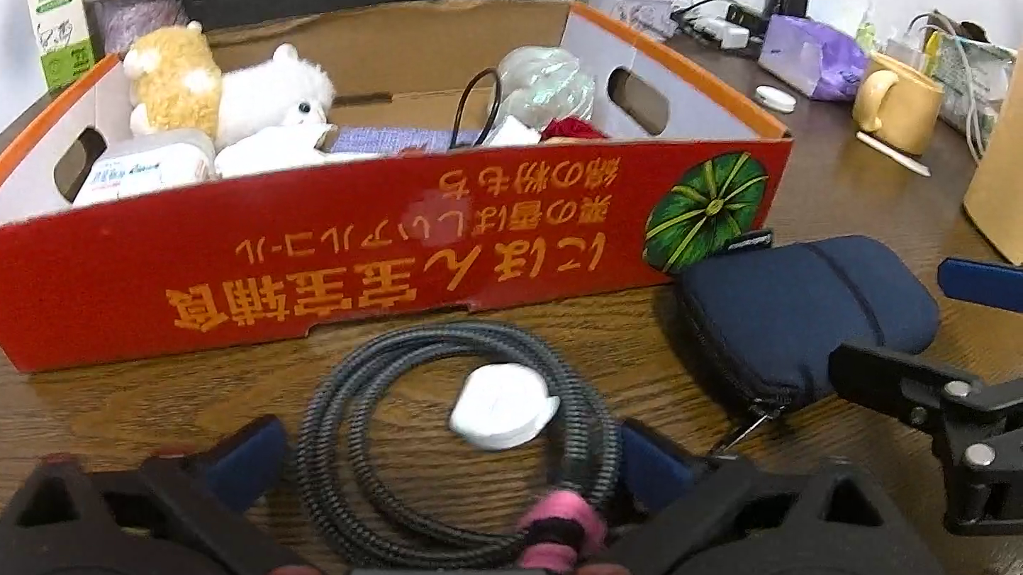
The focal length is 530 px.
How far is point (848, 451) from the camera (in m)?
0.149
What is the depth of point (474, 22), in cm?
33.2
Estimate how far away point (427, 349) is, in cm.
17.7
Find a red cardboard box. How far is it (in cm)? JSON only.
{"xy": [313, 273], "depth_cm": 16.6}
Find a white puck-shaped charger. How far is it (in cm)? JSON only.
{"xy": [501, 408], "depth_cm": 15.4}
